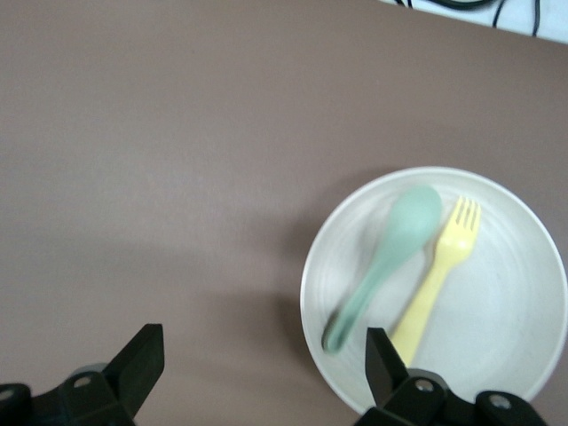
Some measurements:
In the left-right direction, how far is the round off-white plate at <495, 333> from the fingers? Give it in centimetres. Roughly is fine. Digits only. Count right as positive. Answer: 18
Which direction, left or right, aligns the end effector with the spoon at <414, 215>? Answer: right
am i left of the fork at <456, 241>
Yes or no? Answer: yes
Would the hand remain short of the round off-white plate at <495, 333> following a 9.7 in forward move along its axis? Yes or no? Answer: no
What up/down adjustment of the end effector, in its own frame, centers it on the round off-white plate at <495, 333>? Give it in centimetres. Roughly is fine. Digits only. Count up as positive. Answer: -4
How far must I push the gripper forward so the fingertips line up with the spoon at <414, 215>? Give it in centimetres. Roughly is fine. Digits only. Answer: 10
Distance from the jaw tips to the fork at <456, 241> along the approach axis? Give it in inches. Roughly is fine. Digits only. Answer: 4
